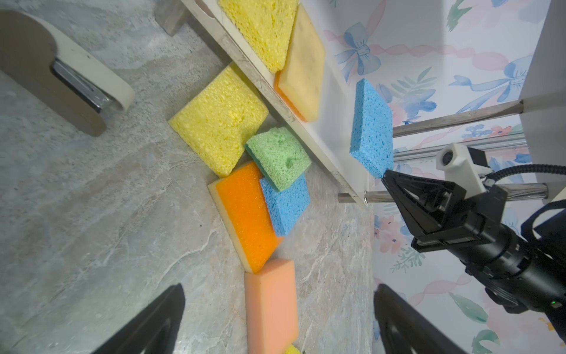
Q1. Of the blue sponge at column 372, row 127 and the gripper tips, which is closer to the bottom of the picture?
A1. the gripper tips

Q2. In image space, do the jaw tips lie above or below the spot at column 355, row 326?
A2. above

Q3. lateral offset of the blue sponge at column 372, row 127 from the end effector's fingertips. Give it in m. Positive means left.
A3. -0.13

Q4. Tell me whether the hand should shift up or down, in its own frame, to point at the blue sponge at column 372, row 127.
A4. up

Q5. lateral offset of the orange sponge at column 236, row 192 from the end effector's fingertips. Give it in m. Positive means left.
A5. 0.05

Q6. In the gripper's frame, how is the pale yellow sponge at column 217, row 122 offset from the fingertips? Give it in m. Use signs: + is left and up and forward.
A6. [0.06, 0.05, 0.16]

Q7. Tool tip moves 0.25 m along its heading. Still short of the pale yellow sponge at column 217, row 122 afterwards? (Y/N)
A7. N

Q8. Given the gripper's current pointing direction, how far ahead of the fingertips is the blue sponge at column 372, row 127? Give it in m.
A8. 0.20

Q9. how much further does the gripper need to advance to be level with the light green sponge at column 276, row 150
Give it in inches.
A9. 7

